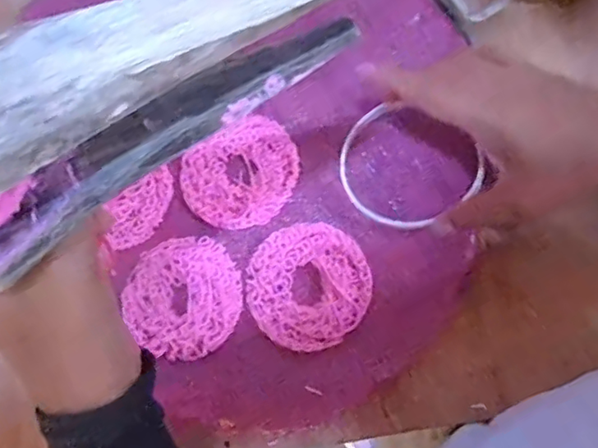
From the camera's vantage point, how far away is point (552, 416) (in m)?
0.308

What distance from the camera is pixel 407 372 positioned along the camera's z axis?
37.3cm

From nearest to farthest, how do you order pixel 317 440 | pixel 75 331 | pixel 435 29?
1. pixel 75 331
2. pixel 317 440
3. pixel 435 29

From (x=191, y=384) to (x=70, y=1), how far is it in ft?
0.948

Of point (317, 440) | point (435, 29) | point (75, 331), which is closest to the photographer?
point (75, 331)

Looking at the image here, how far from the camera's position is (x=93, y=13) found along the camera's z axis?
0.574ft

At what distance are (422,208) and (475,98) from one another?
0.085 metres

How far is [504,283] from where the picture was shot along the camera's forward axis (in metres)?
0.382

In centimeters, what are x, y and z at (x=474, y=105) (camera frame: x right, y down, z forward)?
(9.7, -6.6, 32.0)

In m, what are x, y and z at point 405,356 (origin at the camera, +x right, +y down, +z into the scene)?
(0.069, 0.087, 0.375)

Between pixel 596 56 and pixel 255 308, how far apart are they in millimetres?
315

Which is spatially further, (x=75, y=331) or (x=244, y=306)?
(x=244, y=306)

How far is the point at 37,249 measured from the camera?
20.3cm

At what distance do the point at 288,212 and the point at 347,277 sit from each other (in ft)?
0.194

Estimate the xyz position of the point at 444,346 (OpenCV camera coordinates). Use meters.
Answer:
(0.095, 0.080, 0.374)

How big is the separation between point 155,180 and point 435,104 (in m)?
0.191

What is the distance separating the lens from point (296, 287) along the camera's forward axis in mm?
373

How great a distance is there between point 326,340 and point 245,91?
0.201 meters

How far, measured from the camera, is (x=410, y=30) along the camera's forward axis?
1.322 feet

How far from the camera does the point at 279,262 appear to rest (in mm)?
375

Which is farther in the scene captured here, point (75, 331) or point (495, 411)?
point (495, 411)

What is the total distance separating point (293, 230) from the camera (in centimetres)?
37.7

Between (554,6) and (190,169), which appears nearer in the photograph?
(190,169)
